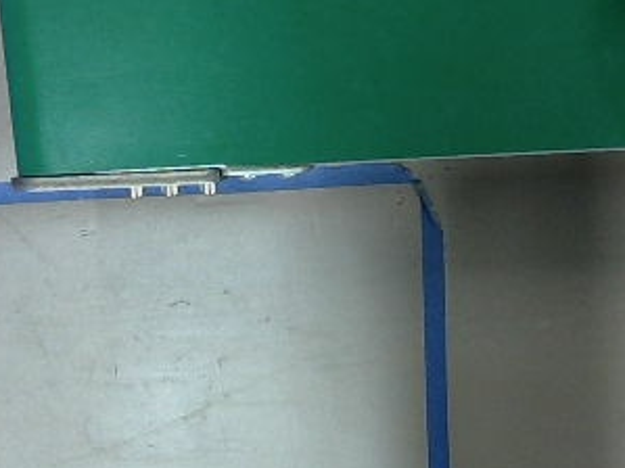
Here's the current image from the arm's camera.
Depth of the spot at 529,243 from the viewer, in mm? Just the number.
441
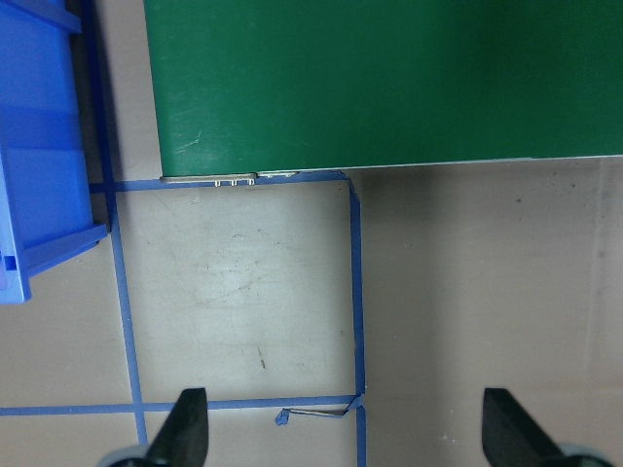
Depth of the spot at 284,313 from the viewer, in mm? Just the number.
467
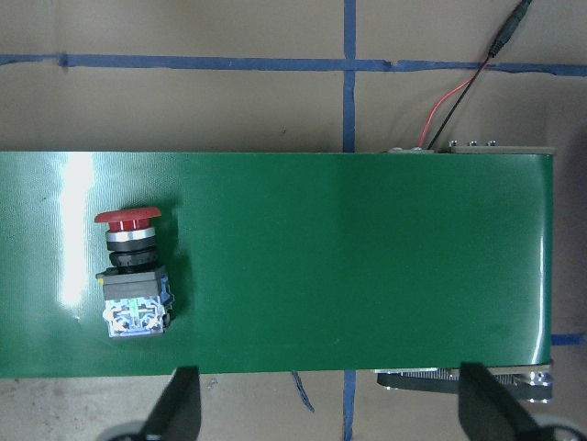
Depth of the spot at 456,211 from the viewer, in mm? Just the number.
301
